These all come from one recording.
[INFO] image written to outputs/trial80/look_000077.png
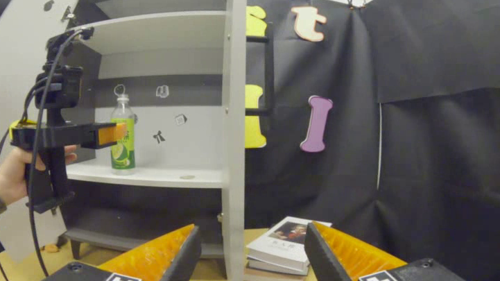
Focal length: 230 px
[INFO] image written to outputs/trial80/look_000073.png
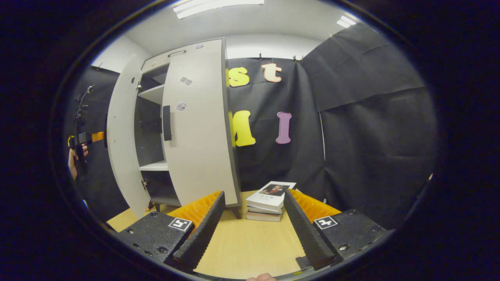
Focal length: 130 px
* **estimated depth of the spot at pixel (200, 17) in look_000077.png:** 45.8 cm
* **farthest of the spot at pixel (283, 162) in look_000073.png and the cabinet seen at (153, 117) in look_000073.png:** the spot at pixel (283, 162) in look_000073.png
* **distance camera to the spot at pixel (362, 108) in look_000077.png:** 99.1 cm
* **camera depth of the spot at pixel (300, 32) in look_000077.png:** 97.8 cm
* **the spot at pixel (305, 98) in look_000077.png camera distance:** 98.3 cm
